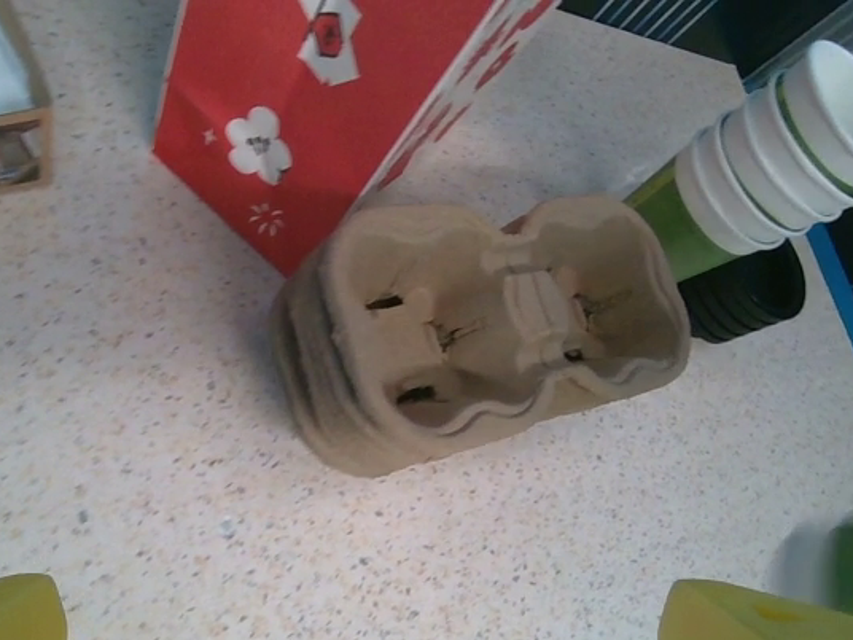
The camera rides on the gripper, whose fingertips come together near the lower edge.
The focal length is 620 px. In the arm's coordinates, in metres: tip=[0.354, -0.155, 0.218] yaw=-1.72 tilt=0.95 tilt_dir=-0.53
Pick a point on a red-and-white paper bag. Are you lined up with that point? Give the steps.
Red-and-white paper bag: at (320, 112)
Going straight down, the gripper lands at: (143, 622)
Offset right in the image ~ 0.030 m
Offset up in the image ~ 0.202 m
Image right, in the arm's axes = (cos(yaw), sin(yaw)) = (cos(-1.72), sin(-1.72)) = (-0.149, -0.989)
Image up, in the arm's axes = (-sin(yaw), cos(yaw)) = (0.989, -0.149)
Move = offset right * image right + offset up * image up = 0.030 * (-0.149, -0.989) + 0.202 * (0.989, -0.149) = (0.195, -0.060) m
New position = tip + move = (0.354, -0.155) + (0.195, -0.060) = (0.549, -0.215) m
Length of the move = sqrt(0.195**2 + (-0.060)**2) = 0.204 m
Lined up (within 0.02 m)? 0.204 >= 0.02, so no
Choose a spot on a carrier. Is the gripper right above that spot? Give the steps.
Carrier: at (495, 327)
Going straight down, the gripper lands at: (143, 622)
Offset right in the image ~ 0.125 m
Offset up in the image ~ 0.126 m
Image right, in the arm's axes = (cos(yaw), sin(yaw)) = (cos(-1.72), sin(-1.72)) = (-0.149, -0.989)
Image up, in the arm's axes = (-sin(yaw), cos(yaw)) = (0.989, -0.149)
Move = offset right * image right + offset up * image up = 0.125 * (-0.149, -0.989) + 0.126 * (0.989, -0.149) = (0.106, -0.142) m
New position = tip + move = (0.354, -0.155) + (0.106, -0.142) = (0.460, -0.297) m
Length of the move = sqrt(0.106**2 + (-0.142)**2) = 0.177 m
Lined up (within 0.02 m)? 0.177 >= 0.02, so no
